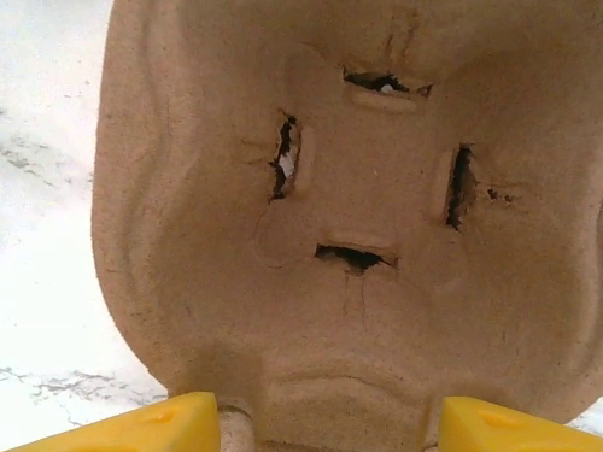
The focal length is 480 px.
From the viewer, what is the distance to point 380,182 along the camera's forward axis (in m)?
0.124

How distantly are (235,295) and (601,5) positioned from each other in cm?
9.0

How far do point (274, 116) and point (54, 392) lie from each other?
0.143 metres

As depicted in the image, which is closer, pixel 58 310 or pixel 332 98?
pixel 332 98

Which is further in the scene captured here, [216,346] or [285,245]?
[285,245]

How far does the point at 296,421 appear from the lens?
8.9 centimetres

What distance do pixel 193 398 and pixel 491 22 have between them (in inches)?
3.71

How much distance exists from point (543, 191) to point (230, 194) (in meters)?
0.066

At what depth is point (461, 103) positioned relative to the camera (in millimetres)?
117

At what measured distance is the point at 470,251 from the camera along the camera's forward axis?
11.5 cm

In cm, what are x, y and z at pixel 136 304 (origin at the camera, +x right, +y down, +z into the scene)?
(-3.1, 1.5, 9.0)

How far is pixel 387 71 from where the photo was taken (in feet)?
0.381

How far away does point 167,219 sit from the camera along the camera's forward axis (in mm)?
91

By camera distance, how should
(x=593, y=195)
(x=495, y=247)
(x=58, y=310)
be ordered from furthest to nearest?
(x=58, y=310)
(x=495, y=247)
(x=593, y=195)

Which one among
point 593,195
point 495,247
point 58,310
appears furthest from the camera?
point 58,310

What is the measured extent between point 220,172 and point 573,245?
0.236ft

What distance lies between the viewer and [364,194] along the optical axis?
4.90 inches

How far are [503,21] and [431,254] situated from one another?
0.183ft

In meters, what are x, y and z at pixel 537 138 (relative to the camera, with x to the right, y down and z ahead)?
(0.050, -0.019, 0.099)

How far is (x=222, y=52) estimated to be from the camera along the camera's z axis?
0.099 metres

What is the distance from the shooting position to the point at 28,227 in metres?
0.177

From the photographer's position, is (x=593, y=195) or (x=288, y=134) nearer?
(x=593, y=195)

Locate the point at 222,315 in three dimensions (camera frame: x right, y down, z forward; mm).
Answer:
(-16, 18, 99)
